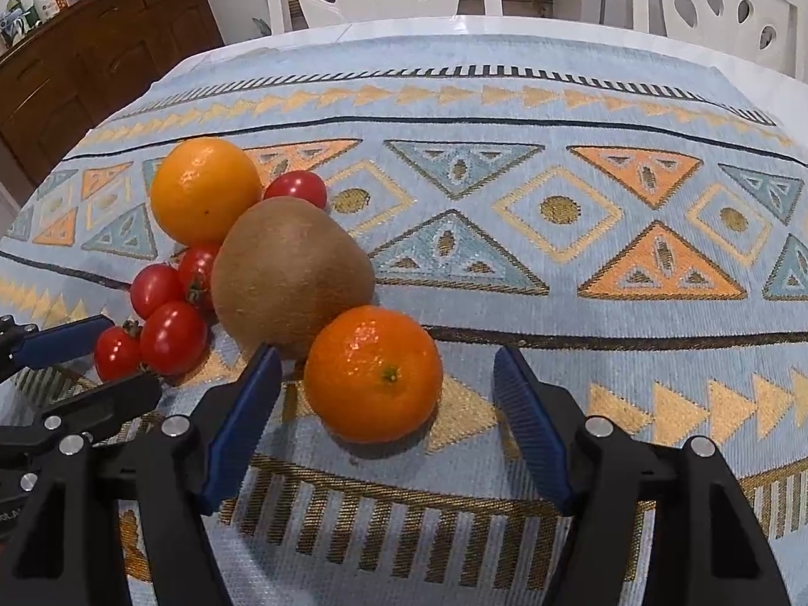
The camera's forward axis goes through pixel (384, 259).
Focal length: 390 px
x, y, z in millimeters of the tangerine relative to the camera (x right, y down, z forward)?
(-3, 32, 101)
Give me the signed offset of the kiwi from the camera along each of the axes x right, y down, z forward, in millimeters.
(-29, 6, 117)
